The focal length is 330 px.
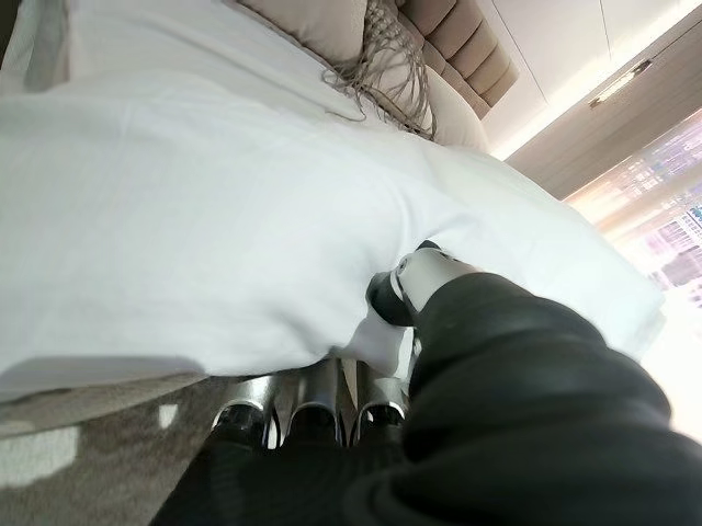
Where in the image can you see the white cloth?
(196, 252)

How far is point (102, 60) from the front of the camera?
33.2 centimetres

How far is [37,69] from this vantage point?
318mm

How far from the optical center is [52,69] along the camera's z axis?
30.4 cm

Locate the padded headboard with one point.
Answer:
(460,43)

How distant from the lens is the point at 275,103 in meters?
0.531

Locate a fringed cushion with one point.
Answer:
(317,23)

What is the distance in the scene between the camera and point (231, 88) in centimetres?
46.1
